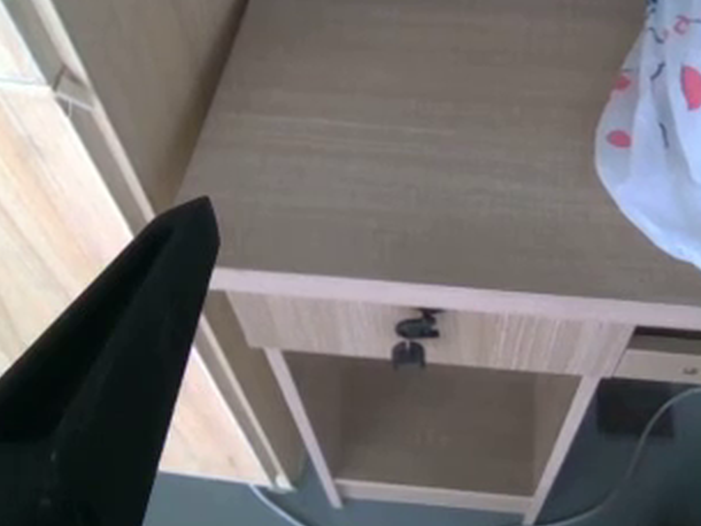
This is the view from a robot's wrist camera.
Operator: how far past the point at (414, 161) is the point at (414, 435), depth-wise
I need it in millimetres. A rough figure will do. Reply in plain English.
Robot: The point at (414, 435) sits 502 millimetres further back.
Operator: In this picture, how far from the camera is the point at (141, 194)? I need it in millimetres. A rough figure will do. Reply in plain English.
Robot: The depth is 536 millimetres.
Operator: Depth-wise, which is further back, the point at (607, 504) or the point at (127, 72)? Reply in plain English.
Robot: The point at (607, 504) lies farther out.
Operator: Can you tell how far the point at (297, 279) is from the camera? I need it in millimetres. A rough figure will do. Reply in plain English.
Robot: Roughly 488 millimetres from the viewpoint.
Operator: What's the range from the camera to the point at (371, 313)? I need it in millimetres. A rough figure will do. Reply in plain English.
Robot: Close to 522 millimetres.
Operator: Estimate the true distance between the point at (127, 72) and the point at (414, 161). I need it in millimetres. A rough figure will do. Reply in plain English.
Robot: Straight line: 191 millimetres.
